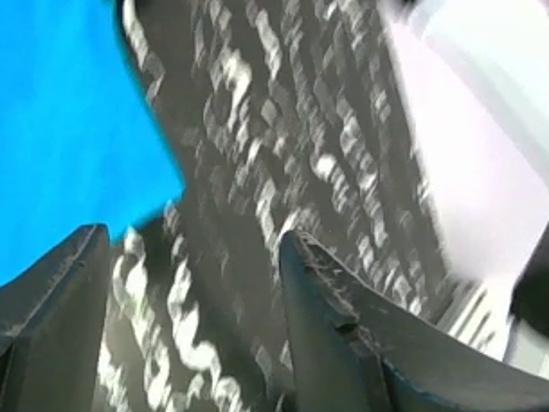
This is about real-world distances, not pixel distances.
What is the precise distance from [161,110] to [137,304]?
0.14 metres

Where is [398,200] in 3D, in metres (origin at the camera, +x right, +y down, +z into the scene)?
(0.131, -0.007, 0.768)

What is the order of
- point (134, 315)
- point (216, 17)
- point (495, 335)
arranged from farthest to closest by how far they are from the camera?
point (495, 335) → point (216, 17) → point (134, 315)

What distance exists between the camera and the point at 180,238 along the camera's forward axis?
50.8 cm

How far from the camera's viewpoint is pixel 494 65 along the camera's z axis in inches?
16.60

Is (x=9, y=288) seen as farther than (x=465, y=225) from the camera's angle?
No

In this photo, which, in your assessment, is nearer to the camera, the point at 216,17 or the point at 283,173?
the point at 216,17

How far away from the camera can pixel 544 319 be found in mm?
474

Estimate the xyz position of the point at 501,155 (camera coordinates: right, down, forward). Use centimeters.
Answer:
(25.6, -5.9, 82.6)

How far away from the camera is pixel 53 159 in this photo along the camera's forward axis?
39.3 cm

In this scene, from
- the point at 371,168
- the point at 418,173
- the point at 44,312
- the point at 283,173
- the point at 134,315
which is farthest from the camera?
the point at 418,173

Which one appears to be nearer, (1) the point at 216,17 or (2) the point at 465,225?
(1) the point at 216,17

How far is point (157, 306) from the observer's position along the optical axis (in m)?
0.49

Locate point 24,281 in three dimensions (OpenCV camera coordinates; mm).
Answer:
(-39, 12, 106)

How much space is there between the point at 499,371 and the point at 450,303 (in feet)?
2.69

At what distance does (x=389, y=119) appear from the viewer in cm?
75.4

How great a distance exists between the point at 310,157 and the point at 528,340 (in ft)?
0.79

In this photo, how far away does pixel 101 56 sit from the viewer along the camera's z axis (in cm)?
42.4

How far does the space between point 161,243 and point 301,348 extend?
1.236 feet

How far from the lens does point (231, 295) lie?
0.55 meters

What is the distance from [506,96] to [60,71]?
0.27m

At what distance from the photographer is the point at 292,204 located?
0.62 meters

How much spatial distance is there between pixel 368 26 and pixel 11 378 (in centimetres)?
69.0
